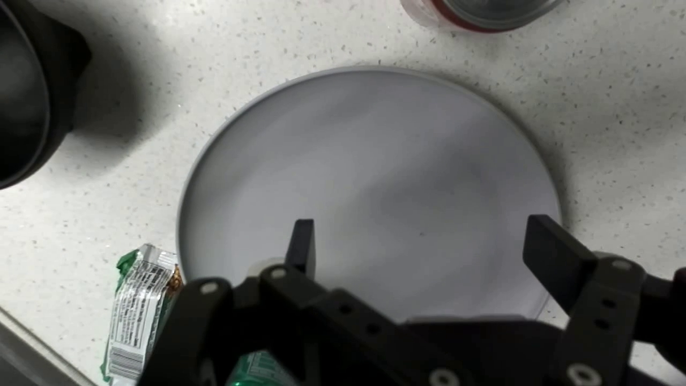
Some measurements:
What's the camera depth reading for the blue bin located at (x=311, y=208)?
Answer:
The camera can't see the blue bin from here.
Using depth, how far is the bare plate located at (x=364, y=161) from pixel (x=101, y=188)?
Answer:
It comes to 7.3 inches.
